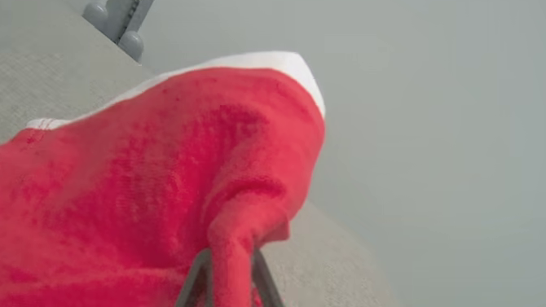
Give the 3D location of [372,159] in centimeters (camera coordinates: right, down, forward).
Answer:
(16.6, 1.3, 71.4)

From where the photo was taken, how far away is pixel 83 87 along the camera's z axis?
0.942 feet

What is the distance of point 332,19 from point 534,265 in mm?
554

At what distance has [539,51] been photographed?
61.1 centimetres

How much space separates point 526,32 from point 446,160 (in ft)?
0.658

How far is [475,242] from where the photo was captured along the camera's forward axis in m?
0.748

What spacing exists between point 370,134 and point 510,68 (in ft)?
0.668

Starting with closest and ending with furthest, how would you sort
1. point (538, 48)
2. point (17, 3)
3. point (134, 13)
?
point (17, 3) < point (538, 48) < point (134, 13)

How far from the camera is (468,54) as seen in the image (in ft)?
2.052

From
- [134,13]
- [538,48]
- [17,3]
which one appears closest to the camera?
[17,3]

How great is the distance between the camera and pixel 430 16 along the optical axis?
0.614 metres

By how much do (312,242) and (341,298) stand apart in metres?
0.057

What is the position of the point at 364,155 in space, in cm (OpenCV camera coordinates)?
(15.2, 0.7, 71.4)

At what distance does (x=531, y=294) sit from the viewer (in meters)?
0.773

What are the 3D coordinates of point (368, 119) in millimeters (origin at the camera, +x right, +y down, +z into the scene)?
(150, -51, 688)

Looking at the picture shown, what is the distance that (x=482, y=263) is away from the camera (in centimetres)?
76.3

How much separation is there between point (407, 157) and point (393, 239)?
0.169 metres

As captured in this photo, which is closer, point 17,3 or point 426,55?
point 17,3

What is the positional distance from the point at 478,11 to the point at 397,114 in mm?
165

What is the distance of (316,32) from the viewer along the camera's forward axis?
64.5 cm

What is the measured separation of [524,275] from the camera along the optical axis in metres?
0.760
